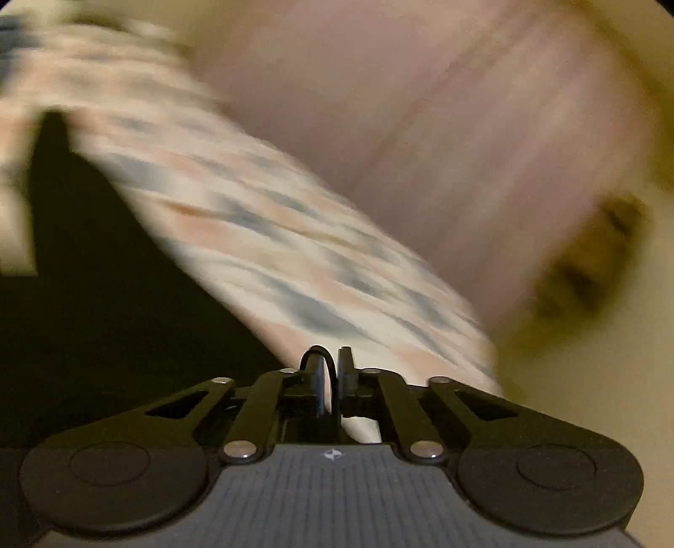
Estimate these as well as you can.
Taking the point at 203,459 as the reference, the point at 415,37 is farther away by 104 cm.
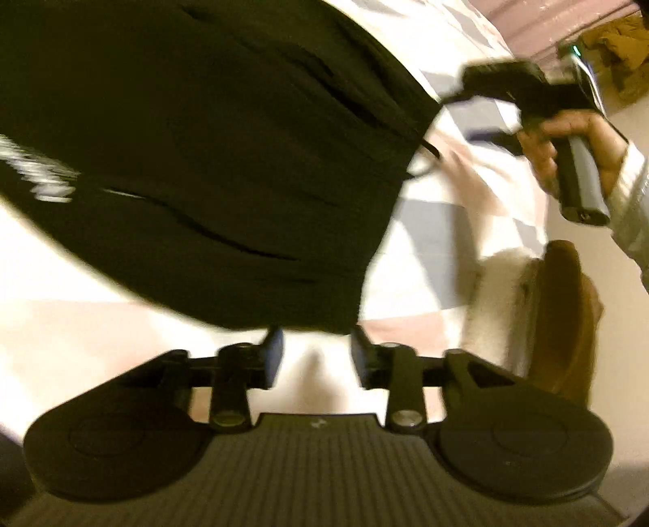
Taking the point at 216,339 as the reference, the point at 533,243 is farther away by 25 cm.
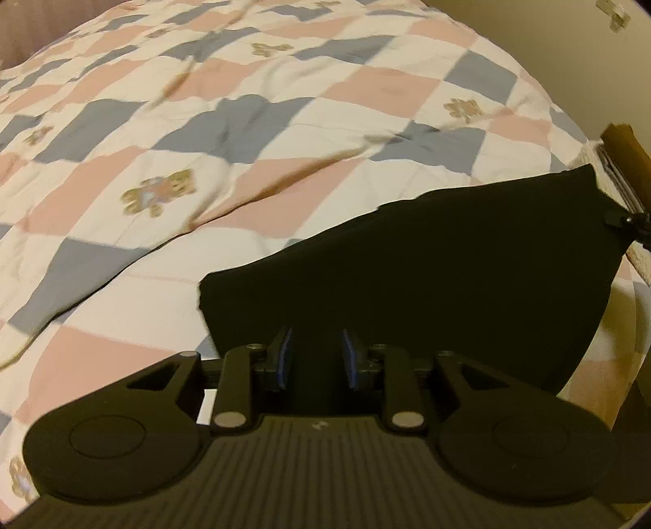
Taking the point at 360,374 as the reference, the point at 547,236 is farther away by 17 cm.
